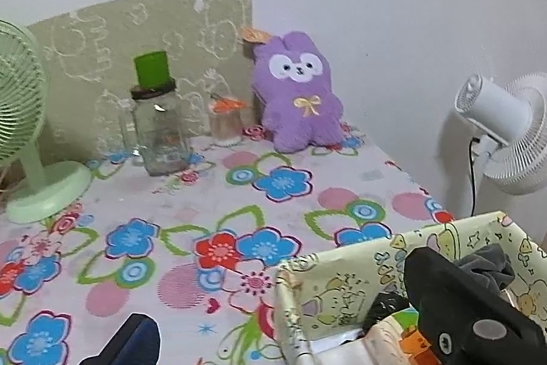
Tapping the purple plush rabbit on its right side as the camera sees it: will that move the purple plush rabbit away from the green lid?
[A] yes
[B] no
[B] no

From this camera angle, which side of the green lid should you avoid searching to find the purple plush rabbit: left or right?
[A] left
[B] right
[A] left

